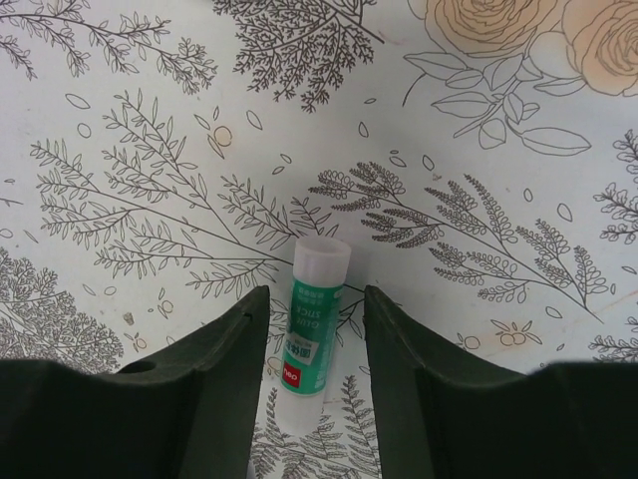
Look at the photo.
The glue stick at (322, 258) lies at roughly 13.4 cm from the camera.
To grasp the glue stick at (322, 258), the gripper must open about 1.8 cm.
